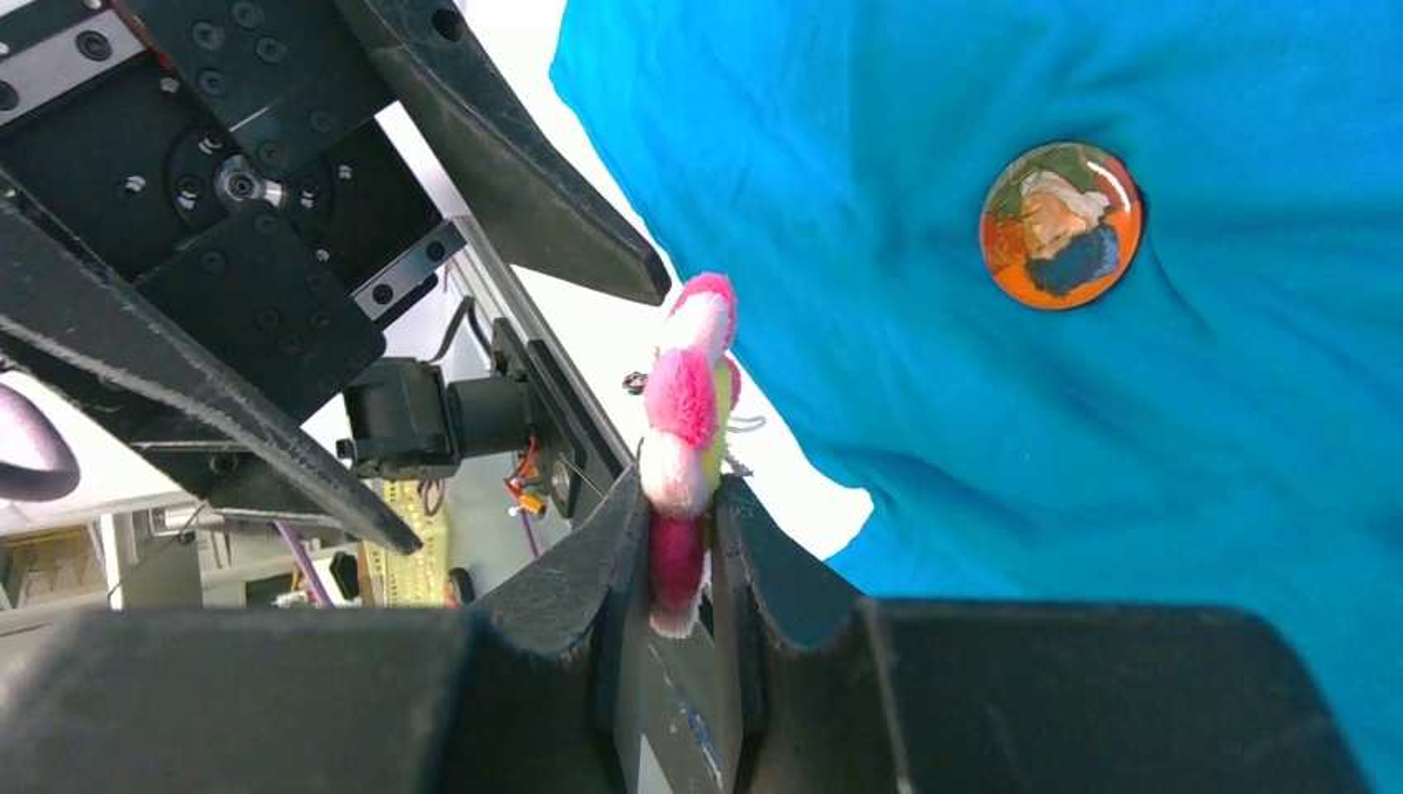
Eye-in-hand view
Operator: gripper aperture needed for the small round orange badge?
(1) 42 mm
(2) 91 mm
Robot: 1
Operator: Camera-to-garment range?
(1) 284 mm
(2) 115 mm
(3) 447 mm
(4) 181 mm
Robot: 4
